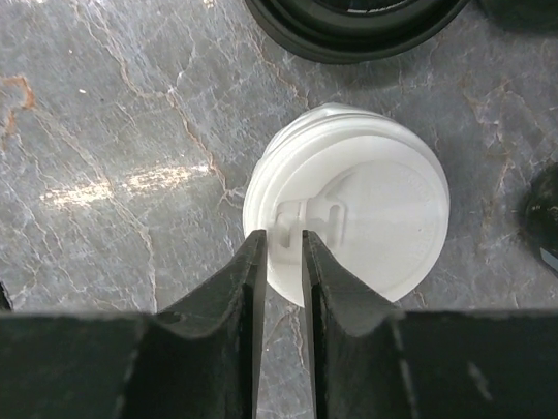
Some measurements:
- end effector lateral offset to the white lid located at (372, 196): 1.4 inches right.
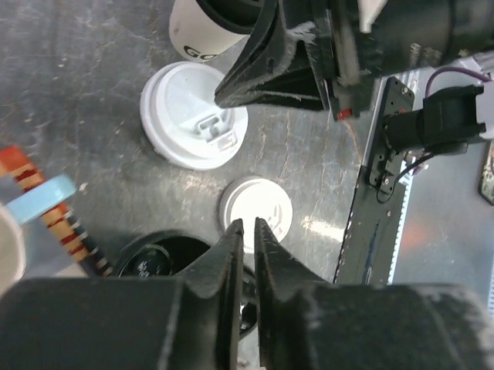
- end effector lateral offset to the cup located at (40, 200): 5.2 inches left.
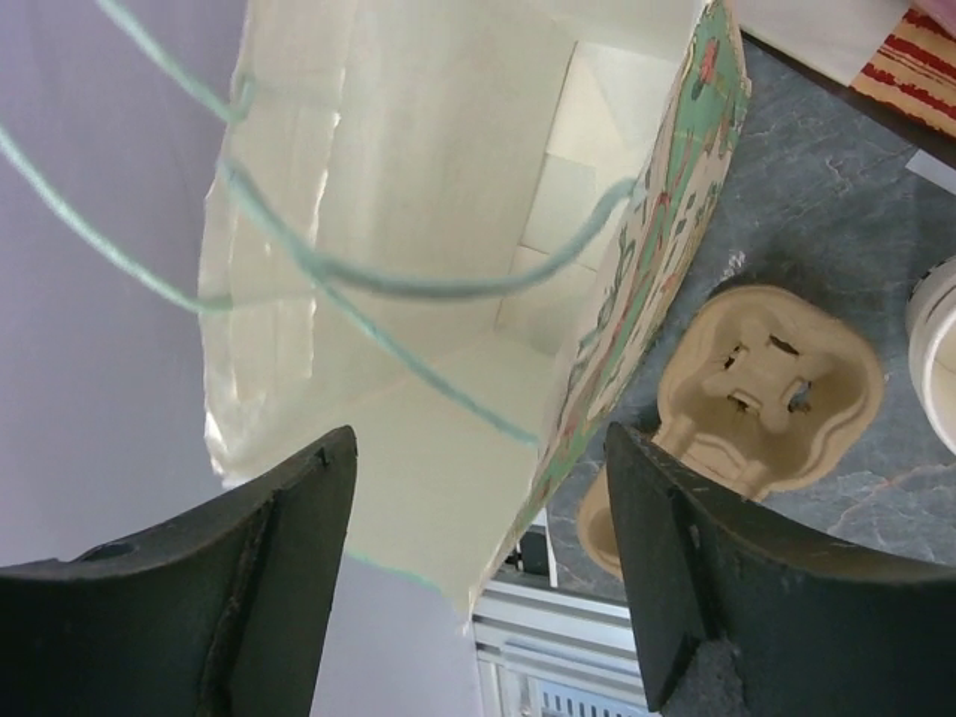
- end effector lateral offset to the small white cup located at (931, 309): 6.8 inches right.
